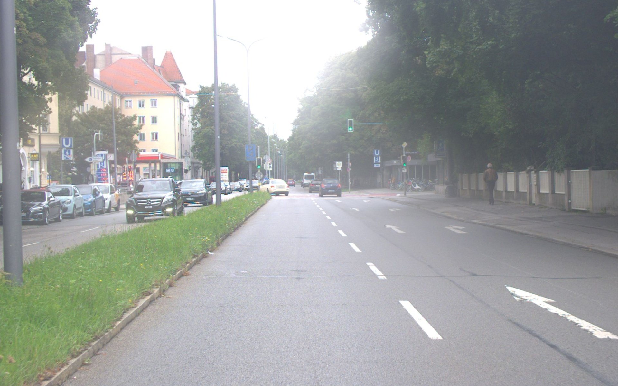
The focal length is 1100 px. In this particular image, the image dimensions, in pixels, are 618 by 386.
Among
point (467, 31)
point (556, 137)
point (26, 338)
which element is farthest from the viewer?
point (556, 137)

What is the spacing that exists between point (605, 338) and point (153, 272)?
18.7ft

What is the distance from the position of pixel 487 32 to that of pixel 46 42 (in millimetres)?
16599

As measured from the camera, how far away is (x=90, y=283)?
11057 mm

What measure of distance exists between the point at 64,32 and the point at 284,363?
115ft

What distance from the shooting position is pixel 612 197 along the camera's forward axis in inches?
1436

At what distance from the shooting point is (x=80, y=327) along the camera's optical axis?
9.04m

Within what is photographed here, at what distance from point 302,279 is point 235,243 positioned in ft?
30.1

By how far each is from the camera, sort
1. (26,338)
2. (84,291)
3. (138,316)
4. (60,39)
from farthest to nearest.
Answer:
1. (60,39)
2. (138,316)
3. (84,291)
4. (26,338)

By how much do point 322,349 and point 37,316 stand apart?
2.52m

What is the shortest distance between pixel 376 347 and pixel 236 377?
5.95 feet

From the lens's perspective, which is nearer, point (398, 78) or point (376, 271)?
point (376, 271)

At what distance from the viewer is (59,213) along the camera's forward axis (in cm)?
4418

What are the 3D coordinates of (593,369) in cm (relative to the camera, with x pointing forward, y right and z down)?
(881, 229, 143)

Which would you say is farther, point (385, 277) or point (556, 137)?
point (556, 137)

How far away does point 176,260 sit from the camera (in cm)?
1614

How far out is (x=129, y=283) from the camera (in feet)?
40.5

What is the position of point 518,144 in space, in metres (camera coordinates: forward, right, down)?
(53.83, 10.31, -2.16)

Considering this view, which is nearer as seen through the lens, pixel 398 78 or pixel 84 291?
pixel 84 291

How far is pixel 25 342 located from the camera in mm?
7978

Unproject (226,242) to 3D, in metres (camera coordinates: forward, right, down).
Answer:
(23.78, -1.73, 1.15)

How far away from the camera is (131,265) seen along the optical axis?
14.6 meters

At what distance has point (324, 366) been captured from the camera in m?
9.09
